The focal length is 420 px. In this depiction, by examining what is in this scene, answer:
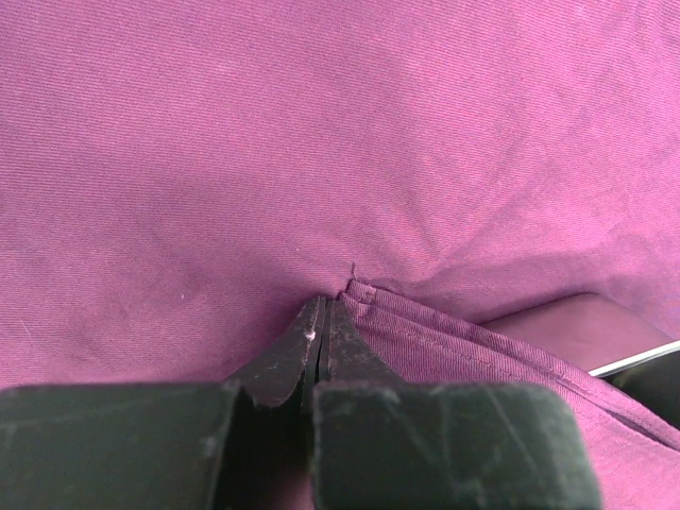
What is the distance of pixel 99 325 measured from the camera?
0.423ft

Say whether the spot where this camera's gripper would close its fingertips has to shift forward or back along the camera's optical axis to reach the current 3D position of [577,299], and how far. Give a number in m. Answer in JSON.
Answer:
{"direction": "forward", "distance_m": 0.023}

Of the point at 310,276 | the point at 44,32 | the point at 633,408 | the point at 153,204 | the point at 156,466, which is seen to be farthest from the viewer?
the point at 633,408

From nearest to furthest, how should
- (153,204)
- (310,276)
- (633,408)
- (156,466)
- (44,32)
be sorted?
(156,466), (44,32), (153,204), (310,276), (633,408)

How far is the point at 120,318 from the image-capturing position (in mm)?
130

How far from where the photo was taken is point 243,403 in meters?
0.040

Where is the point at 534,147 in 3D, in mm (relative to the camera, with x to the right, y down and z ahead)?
(64, -38, 137)

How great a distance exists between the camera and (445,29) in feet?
0.368

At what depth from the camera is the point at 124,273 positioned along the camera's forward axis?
0.403ft

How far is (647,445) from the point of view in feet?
0.545

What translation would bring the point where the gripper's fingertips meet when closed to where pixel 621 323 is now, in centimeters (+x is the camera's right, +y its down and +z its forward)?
(11.8, 0.9, 1.7)

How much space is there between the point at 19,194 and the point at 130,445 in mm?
105

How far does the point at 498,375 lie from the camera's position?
142 mm

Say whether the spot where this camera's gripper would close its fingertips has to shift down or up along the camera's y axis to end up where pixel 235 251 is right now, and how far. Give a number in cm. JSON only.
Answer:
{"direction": "up", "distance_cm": 1.9}

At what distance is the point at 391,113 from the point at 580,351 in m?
0.112

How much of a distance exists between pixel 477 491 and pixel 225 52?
0.107 metres

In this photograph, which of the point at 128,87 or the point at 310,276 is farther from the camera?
the point at 310,276

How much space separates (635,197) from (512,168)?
5.9cm

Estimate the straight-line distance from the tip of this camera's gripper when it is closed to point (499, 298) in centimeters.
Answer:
7.0

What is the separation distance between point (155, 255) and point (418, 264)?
86 mm

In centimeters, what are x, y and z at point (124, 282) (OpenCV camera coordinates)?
(-6.6, 0.6, 12.4)

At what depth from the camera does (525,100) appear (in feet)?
0.421

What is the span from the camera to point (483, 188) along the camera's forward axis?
0.458 feet

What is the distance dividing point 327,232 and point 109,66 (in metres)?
0.072

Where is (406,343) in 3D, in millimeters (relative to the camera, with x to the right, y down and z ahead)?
(22, 29, 143)

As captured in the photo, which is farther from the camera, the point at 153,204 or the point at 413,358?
the point at 413,358

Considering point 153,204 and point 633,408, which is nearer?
point 153,204
